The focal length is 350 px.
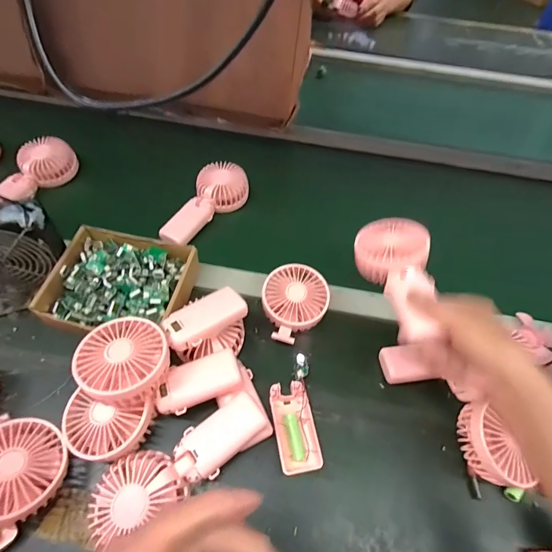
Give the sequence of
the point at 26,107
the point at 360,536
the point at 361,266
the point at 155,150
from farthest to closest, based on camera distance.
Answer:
1. the point at 155,150
2. the point at 26,107
3. the point at 361,266
4. the point at 360,536

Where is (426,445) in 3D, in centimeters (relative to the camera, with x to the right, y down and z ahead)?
(17.7, 20.0, 41.1)

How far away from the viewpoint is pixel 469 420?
384 millimetres

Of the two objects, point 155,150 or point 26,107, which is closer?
point 26,107

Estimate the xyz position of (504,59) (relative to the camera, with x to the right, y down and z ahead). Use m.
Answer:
(0.678, -0.641, 1.040)

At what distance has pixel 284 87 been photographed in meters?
0.691

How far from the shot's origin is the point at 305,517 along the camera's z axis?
0.363 m

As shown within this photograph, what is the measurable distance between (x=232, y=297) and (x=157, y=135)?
598 millimetres

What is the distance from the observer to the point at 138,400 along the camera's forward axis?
0.364 metres

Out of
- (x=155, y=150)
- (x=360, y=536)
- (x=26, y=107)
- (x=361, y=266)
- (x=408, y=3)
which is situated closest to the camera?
(x=360, y=536)

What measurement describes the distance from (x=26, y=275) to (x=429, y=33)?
3.850 feet

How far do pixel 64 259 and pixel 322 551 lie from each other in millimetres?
445

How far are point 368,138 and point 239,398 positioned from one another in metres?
0.637

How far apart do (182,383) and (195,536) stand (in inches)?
8.98

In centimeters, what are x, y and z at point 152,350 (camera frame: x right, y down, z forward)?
(-12.9, 7.8, 36.6)

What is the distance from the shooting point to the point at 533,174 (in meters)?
0.694

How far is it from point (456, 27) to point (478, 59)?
11.8 centimetres

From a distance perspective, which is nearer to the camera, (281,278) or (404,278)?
(404,278)

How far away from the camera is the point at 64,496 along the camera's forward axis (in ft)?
1.172

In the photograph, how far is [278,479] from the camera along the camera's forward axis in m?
0.384

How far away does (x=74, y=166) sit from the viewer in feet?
2.051

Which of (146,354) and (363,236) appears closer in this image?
(146,354)

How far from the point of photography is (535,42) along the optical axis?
1.049 metres
